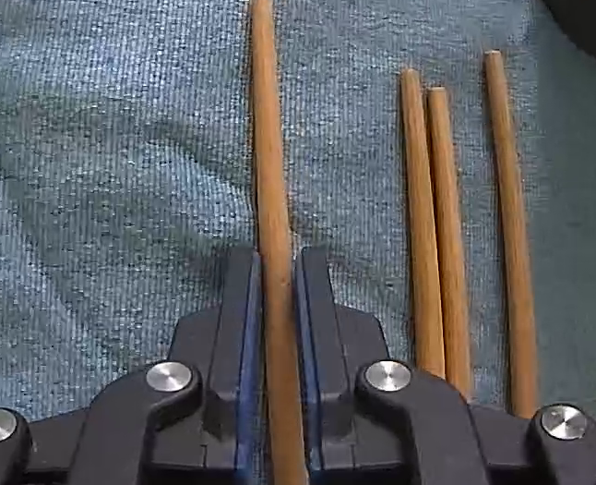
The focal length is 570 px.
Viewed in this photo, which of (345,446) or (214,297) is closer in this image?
(345,446)

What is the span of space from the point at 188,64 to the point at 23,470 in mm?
95

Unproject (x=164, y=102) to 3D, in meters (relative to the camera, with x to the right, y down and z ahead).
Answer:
(-0.031, -0.031, 0.124)

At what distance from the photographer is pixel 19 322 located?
11.6cm

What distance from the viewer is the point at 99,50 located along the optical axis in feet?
0.392

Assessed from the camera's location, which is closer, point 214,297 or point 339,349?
point 339,349

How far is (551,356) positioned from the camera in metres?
0.159

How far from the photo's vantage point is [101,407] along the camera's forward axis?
0.249 feet

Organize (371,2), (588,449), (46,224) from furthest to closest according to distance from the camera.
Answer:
1. (371,2)
2. (46,224)
3. (588,449)

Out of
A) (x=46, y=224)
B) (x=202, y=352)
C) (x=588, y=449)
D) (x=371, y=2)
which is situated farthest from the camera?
(x=371, y=2)

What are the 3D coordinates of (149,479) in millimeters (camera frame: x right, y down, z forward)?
(-19, 33, 70)

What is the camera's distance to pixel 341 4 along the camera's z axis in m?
0.137

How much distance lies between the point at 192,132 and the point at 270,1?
3.9 centimetres

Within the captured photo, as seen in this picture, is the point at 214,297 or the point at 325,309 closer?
the point at 325,309

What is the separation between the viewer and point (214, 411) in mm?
82

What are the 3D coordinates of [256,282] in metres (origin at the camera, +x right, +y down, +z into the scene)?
(-0.008, 0.008, 0.113)

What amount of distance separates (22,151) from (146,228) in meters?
0.033

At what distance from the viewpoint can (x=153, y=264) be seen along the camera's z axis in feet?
0.409

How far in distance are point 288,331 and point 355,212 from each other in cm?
3.4

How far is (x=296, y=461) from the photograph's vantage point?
129 millimetres

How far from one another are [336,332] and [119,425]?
4.1cm

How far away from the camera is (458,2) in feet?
0.487

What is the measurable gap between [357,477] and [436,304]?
7.3 centimetres
